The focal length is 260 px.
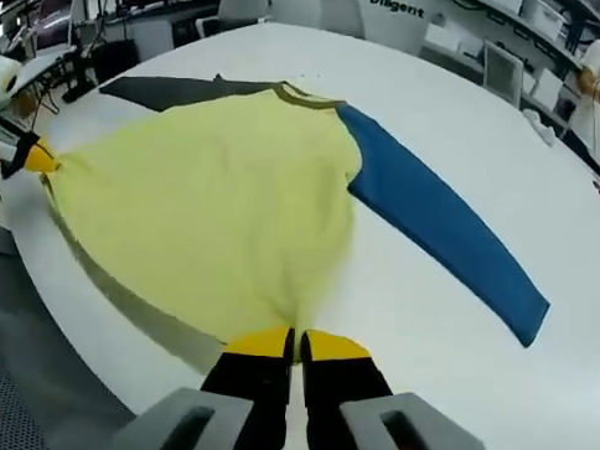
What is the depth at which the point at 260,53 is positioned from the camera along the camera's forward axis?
575mm

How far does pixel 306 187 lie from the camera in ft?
0.905

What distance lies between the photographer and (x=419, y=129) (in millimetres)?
404

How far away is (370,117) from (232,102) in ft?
0.751

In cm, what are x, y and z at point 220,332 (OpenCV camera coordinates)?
(-5.8, 8.0, 17.4)

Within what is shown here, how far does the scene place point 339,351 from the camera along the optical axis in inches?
3.51

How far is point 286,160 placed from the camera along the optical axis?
302 mm

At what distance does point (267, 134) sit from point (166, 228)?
0.184 m

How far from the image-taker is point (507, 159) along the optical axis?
40.6 cm

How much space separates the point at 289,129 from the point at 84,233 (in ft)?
0.941

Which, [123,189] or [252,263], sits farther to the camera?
[123,189]

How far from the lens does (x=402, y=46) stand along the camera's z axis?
1913 millimetres

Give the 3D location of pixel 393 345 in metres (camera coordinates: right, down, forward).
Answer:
(0.078, 0.101, 0.192)

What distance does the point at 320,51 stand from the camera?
63.0 centimetres

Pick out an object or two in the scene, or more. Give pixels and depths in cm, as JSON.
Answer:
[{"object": "dark sleeve", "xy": [163, 91], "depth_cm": 41.4}, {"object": "worktop", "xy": [461, 86], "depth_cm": 65.7}, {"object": "blue sleeve", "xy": [443, 228], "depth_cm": 27.1}, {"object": "shirt", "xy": [207, 203], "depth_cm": 24.8}]

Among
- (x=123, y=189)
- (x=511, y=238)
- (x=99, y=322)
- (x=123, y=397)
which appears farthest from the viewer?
(x=511, y=238)

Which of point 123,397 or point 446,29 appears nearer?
point 123,397

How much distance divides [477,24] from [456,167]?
2.362 m
